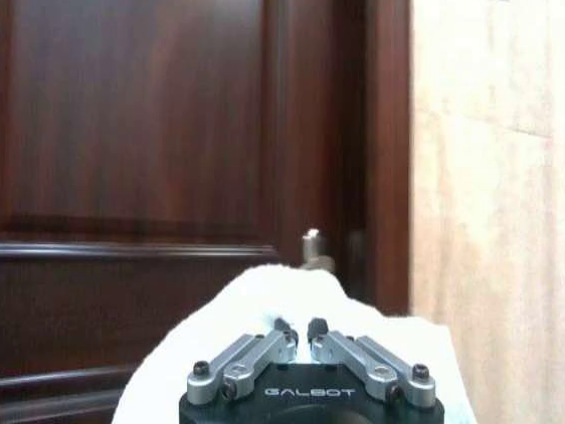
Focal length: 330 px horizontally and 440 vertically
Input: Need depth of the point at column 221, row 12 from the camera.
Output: 58.8 centimetres
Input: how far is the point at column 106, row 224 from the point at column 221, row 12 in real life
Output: 33.5 centimetres
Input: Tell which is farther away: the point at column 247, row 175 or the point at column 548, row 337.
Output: the point at column 548, row 337
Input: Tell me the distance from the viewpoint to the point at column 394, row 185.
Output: 55.0 centimetres
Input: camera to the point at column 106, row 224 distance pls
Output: 51.3 centimetres
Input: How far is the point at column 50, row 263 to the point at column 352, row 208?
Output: 49.2 centimetres
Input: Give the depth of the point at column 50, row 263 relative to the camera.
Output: 48.6 centimetres
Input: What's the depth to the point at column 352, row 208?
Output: 60.7 centimetres
